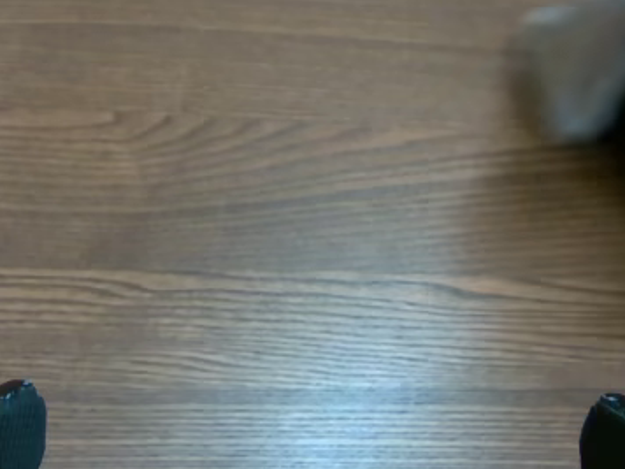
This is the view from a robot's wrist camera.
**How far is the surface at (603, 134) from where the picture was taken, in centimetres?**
44.7 centimetres

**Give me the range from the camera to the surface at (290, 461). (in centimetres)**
31.1 centimetres

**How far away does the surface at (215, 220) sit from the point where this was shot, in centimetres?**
37.2 centimetres

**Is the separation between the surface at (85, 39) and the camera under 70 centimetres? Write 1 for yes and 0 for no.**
1

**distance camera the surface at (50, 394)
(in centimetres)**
31.2 centimetres

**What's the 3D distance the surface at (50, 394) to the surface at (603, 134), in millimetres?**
430 millimetres

